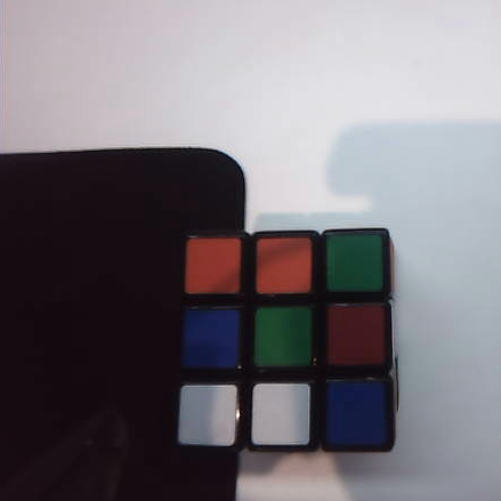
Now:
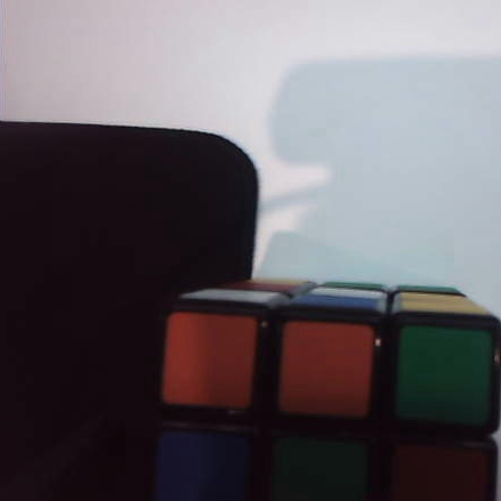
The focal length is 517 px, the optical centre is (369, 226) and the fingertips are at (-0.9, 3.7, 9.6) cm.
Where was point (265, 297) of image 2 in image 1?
[247, 231]
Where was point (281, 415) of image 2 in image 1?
[257, 296]
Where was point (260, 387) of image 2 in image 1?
[244, 280]
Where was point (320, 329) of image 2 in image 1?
[279, 242]
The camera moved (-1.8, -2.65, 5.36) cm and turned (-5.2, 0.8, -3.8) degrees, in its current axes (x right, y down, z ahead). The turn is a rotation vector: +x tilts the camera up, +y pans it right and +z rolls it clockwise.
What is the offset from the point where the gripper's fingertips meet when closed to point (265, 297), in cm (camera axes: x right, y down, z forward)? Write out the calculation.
Same point in image 1: (247, 231)
Lens distortion: small
Corrected for the turn = (247, 231) rotated by (5.2, -0.8, 3.8) degrees = (240, 176)
Parallax in y = 176 - 297 = -121 px
Pixels from centre = 176 - 226 = -50 px
Depth = (focal length * move down - pixels from centre * move ahead) / parallax = (517 * (-2.65) - (-50) * 5.36) / (-121) = (-1370.05 - (-268)) / (-121) = -1102.05 / (-121) = 9.1 cm
Right of the camera = (x - centre x) * depth / focal length = (265 - 369) * 9.1 / 517 = -1.8 cm
Down from the camera = (y - centre y) * depth / focal length = (297 - 226) * 9.1 / 517 = 1.2 cm
From the fingertips = (right, down, depth) - fingertips = (-1.8, 1.2, 9.1) - (-0.9, 3.7, 9.6) = (-0.9, -2.5, -0.5) cm
Between the fingers? no
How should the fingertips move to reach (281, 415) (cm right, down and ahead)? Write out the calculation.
Same point in image 1: (257, 296)
Lens distortion: small
Corrected for the turn = (257, 296) rotated by (5.2, -0.8, 3.8) degrees = (247, 241)
Parallax in y = 241 - 415 = -174 px
Pixels from centre = 241 - 226 = 15 px
Depth = (focal length * move down - pixels from centre * move ahead) / parallax = (517 * (-2.65) - 15 * 5.36) / (-174) = (-1370.05 - 80.4) / (-174) = -1450.45 / (-174) = 8.3 cm
Right of the camera = (x - centre x) * depth / focal length = (281 - 369) * 8.3 / 517 = -1.4 cm
Down from the camera = (y - centre y) * depth / focal length = (415 - 226) * 8.3 / 517 = 3.0 cm
From the fingertips = (right, down, depth) - fingertips = (-1.4, 3.0, 8.3) - (-0.9, 3.7, 9.6) = (-0.5, -0.7, -1.3) cm
Between the fingers? maybe
